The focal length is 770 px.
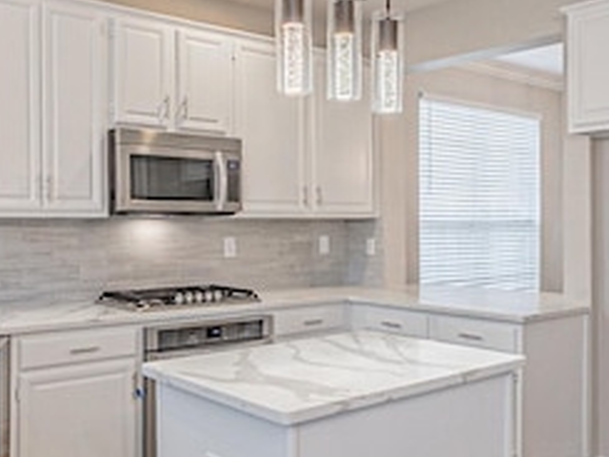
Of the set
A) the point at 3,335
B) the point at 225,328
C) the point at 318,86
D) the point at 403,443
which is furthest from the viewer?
the point at 318,86

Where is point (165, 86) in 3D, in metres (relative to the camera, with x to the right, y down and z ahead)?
(-0.71, -0.72, 3.90)

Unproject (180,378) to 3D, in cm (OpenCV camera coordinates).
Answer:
(-34, 40, 207)

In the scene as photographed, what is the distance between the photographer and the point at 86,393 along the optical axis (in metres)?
3.32

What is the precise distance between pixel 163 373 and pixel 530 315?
6.76 feet

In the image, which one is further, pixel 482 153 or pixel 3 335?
pixel 482 153

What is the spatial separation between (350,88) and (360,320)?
2.49 meters

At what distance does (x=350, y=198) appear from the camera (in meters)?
4.81

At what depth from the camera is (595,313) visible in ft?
13.1

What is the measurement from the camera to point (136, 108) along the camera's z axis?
149 inches

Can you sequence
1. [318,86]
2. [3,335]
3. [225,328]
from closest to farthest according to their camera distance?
[3,335], [225,328], [318,86]

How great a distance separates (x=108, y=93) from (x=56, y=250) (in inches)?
32.8

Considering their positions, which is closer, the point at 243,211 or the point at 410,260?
the point at 243,211

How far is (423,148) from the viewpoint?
600 cm

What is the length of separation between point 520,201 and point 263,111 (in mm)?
3424

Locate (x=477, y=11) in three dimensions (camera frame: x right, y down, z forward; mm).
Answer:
(993, -1248, 4448)

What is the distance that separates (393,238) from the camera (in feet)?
16.6

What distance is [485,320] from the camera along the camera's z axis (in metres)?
3.72

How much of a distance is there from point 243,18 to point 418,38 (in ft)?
3.56

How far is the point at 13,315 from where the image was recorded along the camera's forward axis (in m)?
3.40

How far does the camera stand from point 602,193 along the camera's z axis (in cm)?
397

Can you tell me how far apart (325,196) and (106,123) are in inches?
58.4

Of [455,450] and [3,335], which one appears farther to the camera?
[3,335]
